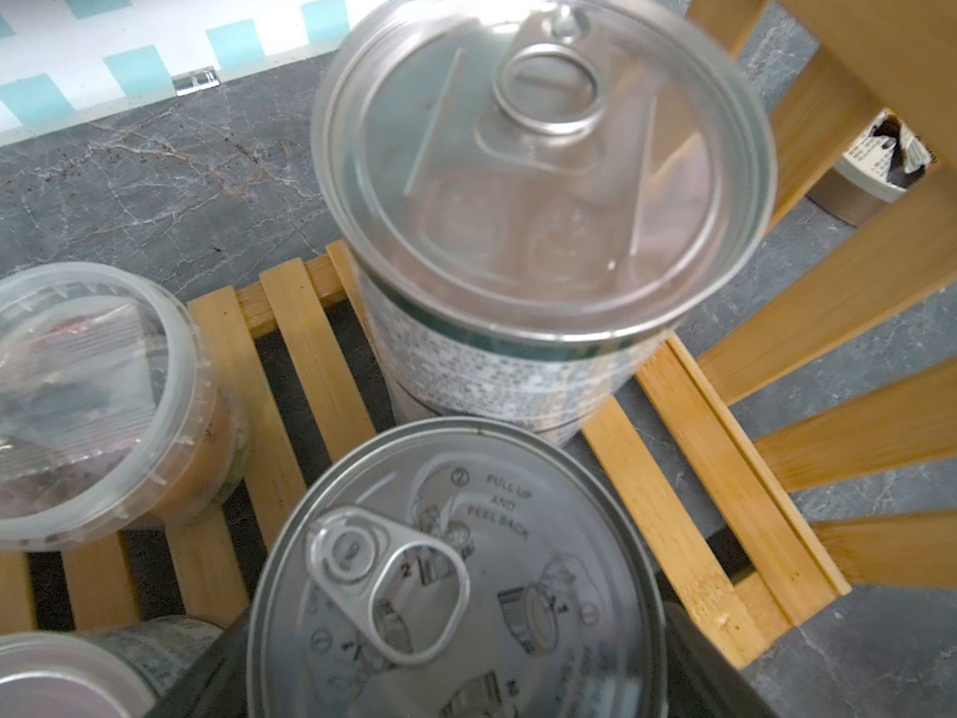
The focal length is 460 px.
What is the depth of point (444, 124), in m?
0.079
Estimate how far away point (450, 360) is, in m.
0.079
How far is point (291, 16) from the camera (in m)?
0.300
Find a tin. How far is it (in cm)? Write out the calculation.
Location: (458, 615)
Edge pixels: (253, 609), (661, 609)
Span in pixels = 661 - 253 = 408 px
Physical span ≈ 7.0 cm
Distance from the camera = focal length × physical span / span in pixels = 460 × 7.0 / 408 = 7.9 cm
